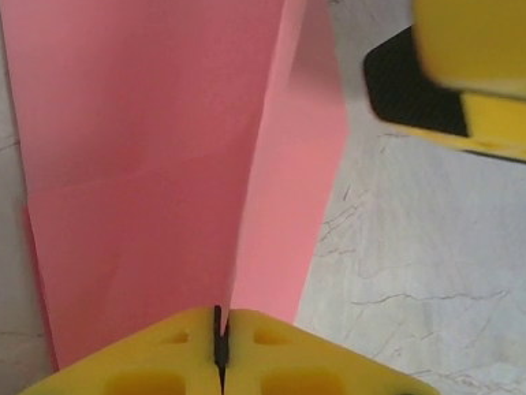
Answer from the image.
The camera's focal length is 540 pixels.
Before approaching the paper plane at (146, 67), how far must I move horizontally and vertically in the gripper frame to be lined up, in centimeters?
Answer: Left: 1.6 cm; up: 3.5 cm
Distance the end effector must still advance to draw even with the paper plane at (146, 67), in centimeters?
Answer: 4.3 cm
